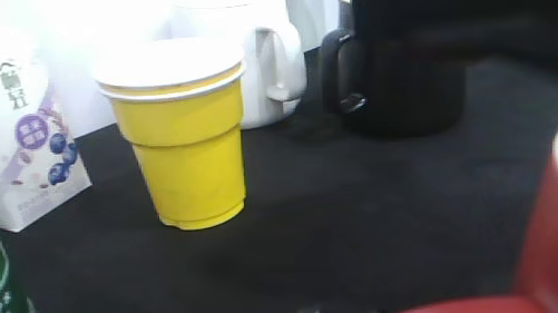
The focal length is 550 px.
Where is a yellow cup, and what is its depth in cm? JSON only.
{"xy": [182, 137], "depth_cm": 25.7}
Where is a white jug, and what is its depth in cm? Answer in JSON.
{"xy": [260, 59], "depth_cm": 38.2}
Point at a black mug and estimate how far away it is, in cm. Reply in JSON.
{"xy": [394, 81], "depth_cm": 35.1}
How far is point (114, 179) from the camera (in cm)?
34.1
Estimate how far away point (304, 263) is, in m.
0.254
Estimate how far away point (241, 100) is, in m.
0.277
